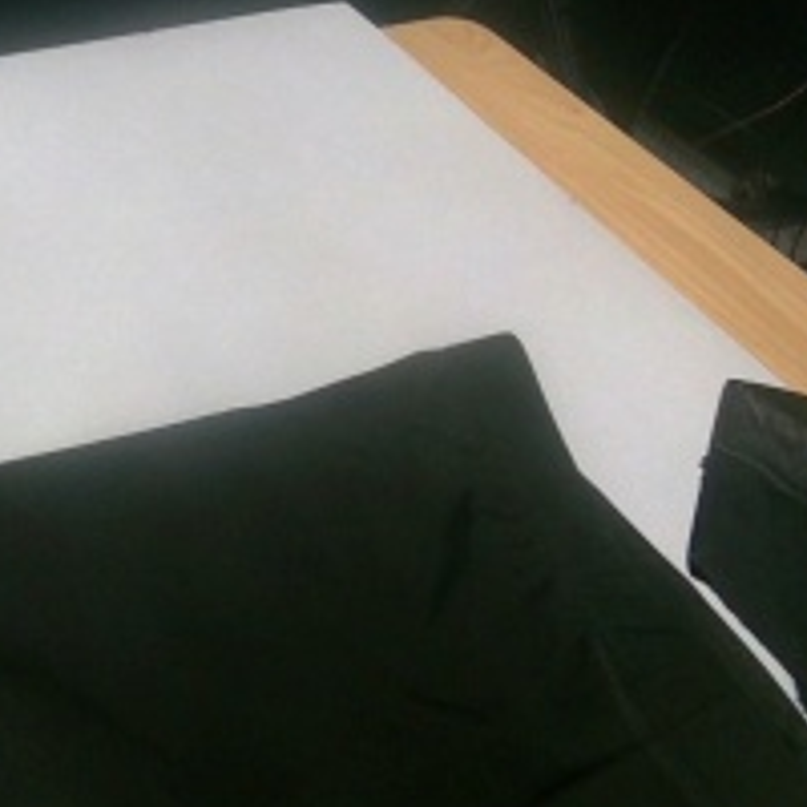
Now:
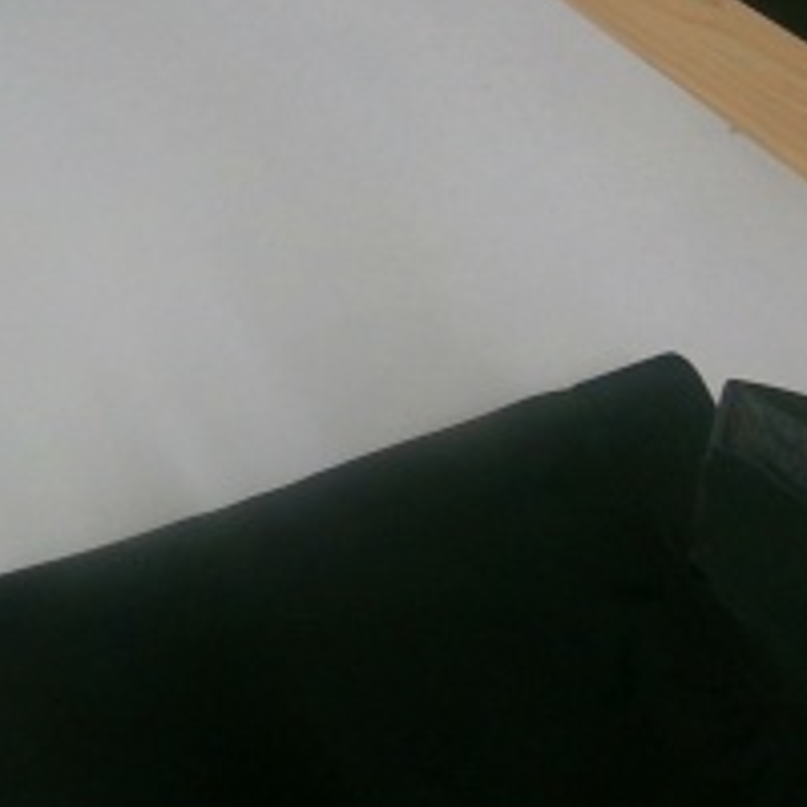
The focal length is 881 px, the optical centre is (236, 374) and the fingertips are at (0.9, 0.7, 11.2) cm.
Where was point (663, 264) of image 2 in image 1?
[508, 284]
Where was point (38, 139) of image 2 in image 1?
[77, 177]
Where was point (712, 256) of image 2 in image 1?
[541, 281]
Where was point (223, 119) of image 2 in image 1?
[208, 172]
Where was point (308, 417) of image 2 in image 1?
[233, 375]
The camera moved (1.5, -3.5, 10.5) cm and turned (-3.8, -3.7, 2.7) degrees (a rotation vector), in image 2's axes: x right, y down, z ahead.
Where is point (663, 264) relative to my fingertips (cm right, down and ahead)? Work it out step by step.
In image 1: (508, 284)
Lens distortion: small
With the camera's turn undone = (508, 284) rotated by (3.8, 3.7, -2.7) degrees = (569, 207)
Shift in x = 569 - 663 = -94 px
Pixels from centre = 569 - 236 = 333 px
Depth = (focal length * move right - pixels from centre * move ahead) / shift = (881 * 1.5 - 333 * 10.5) / (-94) = (1321.5 - 3496.5) / (-94) = -2175 / (-94) = 23.1 cm
Right of the camera = (x - centre x) * depth / focal length = (663 - 236) * 23.1 / 881 = 11.2 cm
Down from the camera = (y - centre y) * depth / focal length = (264 - 374) * 23.1 / 881 = -2.9 cm
Offset = (right, down, depth) - fingertips = (11.2, -2.9, 23.1) - (0.9, 0.7, 11.2) = (10.3, -3.6, 11.9) cm
Between the fingers? no
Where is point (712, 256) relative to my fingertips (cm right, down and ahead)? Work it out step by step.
In image 1: (541, 281)
Lens distortion: small
With the camera's turn undone = (541, 281) rotated by (3.8, 3.7, -2.7) degrees = (603, 202)
Shift in x = 603 - 712 = -109 px
Pixels from centre = 603 - 236 = 367 px
Depth = (focal length * move right - pixels from centre * move ahead) / shift = (881 * 1.5 - 367 * 10.5) / (-109) = (1321.5 - 3853.5) / (-109) = -2532 / (-109) = 23.2 cm
Right of the camera = (x - centre x) * depth / focal length = (712 - 236) * 23.2 / 881 = 12.5 cm
Down from the camera = (y - centre y) * depth / focal length = (256 - 374) * 23.2 / 881 = -3.1 cm
Offset = (right, down, depth) - fingertips = (12.5, -3.1, 23.2) - (0.9, 0.7, 11.2) = (11.6, -3.8, 12.0) cm
Between the fingers? no
